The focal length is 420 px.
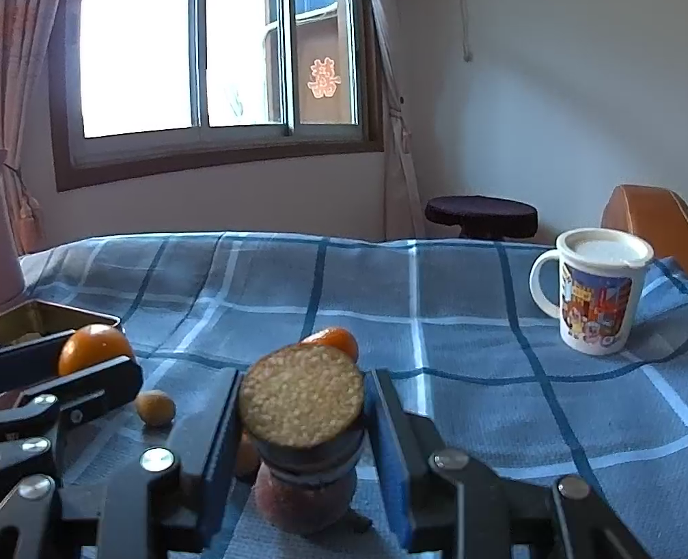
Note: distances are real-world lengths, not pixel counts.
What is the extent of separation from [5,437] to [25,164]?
124.3 cm

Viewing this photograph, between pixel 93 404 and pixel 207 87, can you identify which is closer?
pixel 93 404

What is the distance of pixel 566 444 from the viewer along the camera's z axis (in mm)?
233

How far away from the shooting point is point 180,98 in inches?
56.86

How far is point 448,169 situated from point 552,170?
2.249 feet

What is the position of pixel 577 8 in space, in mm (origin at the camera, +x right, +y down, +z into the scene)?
(1393, -1524, 1748)

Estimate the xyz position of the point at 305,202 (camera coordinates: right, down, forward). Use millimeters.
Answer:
(-184, -374, 2008)

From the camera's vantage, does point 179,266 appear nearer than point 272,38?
Yes

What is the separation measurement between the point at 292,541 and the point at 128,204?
1.351 m

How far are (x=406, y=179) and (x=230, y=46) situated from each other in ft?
4.321

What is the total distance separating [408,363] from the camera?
1.085 ft

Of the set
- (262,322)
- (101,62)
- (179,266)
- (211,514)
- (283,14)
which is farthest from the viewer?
(283,14)

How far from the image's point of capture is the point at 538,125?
2.161 metres

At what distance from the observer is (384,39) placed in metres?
2.143

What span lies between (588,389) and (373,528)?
21.3cm

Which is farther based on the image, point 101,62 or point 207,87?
point 207,87

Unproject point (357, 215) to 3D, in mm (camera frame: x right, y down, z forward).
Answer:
(81, -366, 2388)

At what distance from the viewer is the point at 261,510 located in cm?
17.0

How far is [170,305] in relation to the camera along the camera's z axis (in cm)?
43.3

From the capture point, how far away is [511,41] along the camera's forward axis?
2067 mm

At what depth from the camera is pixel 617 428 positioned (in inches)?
9.30

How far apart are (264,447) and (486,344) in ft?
1.021

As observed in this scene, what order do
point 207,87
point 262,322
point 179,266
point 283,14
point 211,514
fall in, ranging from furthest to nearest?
point 283,14, point 207,87, point 179,266, point 262,322, point 211,514
